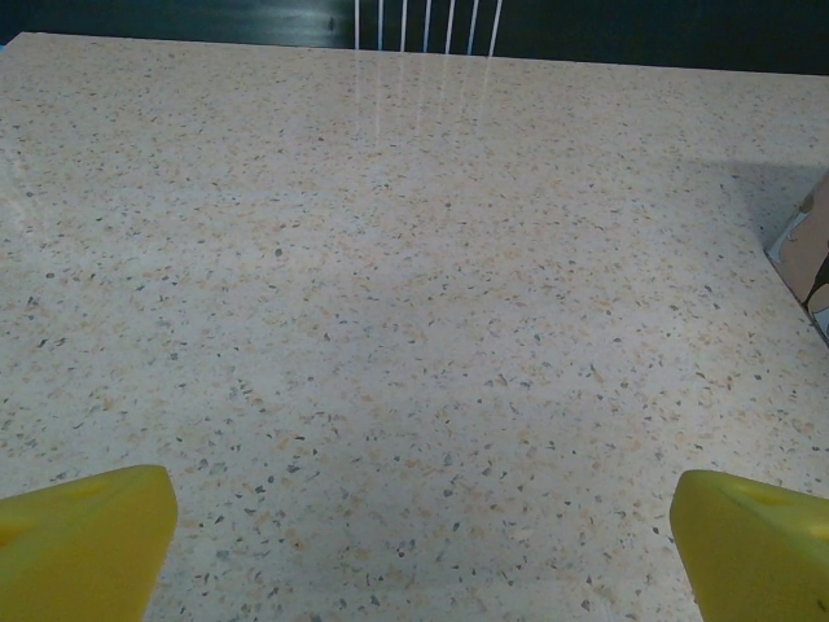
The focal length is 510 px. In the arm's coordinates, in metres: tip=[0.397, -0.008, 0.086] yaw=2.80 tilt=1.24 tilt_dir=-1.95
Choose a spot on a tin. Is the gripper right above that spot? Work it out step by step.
Tin: at (810, 248)
Where the gripper would land: (398, 602)
Error right in the picture ≈ 0.192 m
Error up in the picture ≈ 0.151 m
Picture right, in the arm's axes = (cos(yaw), sin(yaw)) = (cos(2.80), sin(2.80)) = (-0.942, 0.335)
Picture up, in the arm's axes = (-sin(yaw), cos(yaw)) = (-0.335, -0.942)
Move = error right × picture right + error up × picture up = 0.192 × (-0.942, 0.335) + 0.151 × (-0.335, -0.942) = (-0.231, -0.078) m
Goal = tip + move = (0.397, -0.008) + (-0.231, -0.078) = (0.166, -0.086) m
Length of the move = √((-0.231)² + (-0.078)²) = 0.244 m
Lined up (within 0.02 m)? 0.244 ≥ 0.02, so no
